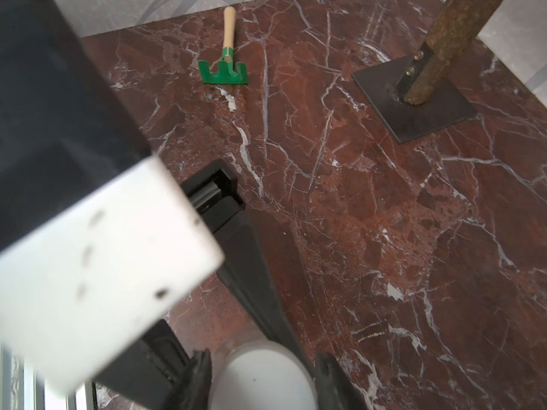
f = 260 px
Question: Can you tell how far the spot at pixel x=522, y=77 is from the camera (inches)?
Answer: Approx. 19 inches.

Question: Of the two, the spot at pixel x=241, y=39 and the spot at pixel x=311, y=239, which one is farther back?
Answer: The spot at pixel x=241, y=39.

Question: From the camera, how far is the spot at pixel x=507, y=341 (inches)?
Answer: Approx. 12 inches.

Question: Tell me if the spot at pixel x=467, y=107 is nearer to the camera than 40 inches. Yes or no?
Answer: Yes.

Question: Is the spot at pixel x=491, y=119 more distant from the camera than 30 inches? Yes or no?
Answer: No.

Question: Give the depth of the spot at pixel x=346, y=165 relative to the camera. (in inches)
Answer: Approx. 15 inches.

